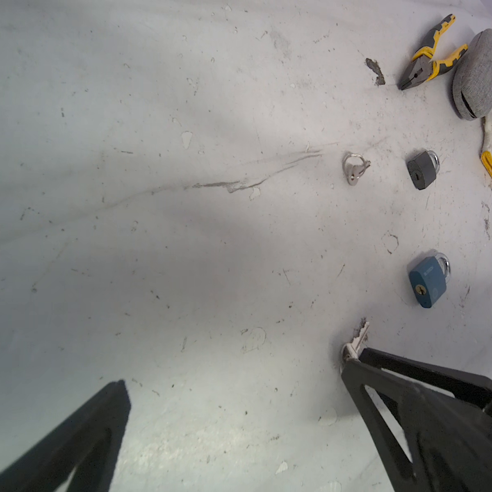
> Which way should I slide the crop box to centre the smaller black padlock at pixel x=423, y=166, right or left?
right
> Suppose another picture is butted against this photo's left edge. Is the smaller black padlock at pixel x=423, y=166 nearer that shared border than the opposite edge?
no
